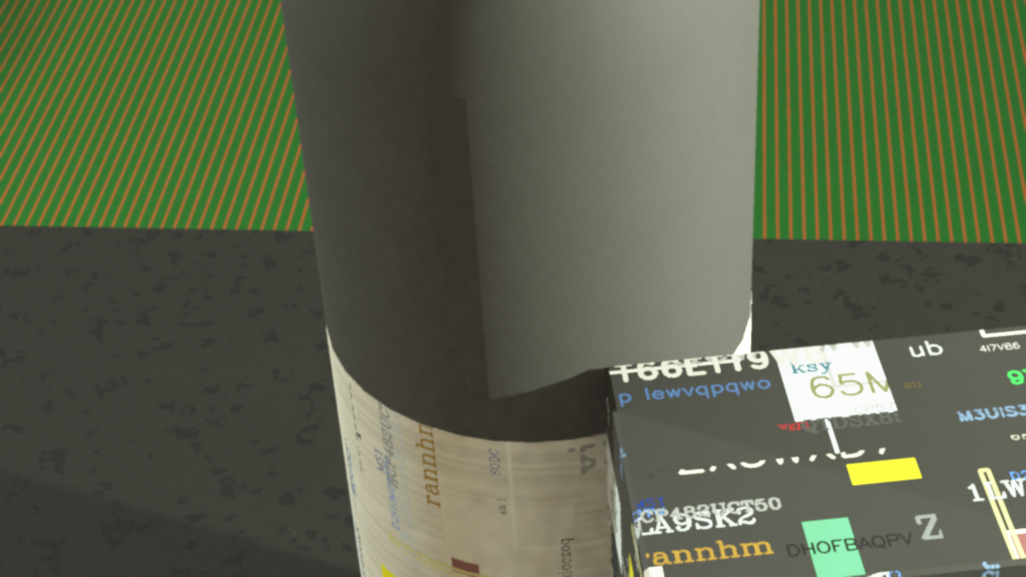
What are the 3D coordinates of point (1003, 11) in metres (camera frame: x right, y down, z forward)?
(0.561, -0.317, 2.293)

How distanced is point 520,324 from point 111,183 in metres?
1.807

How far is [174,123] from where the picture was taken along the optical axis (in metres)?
2.198

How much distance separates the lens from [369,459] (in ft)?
1.339

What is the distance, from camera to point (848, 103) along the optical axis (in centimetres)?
216.1

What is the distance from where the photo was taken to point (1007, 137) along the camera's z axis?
2096 mm

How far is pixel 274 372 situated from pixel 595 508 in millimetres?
264

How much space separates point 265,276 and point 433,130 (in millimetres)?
348

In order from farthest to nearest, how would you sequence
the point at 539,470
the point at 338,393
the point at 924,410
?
1. the point at 338,393
2. the point at 539,470
3. the point at 924,410

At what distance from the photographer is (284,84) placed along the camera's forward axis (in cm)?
225.0

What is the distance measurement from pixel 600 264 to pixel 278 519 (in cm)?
25.7

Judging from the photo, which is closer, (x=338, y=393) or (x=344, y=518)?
(x=338, y=393)

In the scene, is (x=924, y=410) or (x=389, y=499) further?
(x=389, y=499)

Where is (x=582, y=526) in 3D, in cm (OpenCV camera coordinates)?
(1.4, 4.7, 39.6)

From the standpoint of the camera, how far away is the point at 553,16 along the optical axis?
33.0 centimetres

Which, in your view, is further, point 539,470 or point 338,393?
point 338,393

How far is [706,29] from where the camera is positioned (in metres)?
0.342

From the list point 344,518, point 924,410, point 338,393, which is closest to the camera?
point 924,410

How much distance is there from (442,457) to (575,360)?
3.8cm

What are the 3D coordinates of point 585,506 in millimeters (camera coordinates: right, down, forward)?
(14, 43, 392)

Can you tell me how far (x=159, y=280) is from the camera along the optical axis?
2.234 ft

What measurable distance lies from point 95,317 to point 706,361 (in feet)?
1.132

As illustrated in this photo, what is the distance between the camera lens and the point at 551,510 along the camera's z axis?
392 millimetres
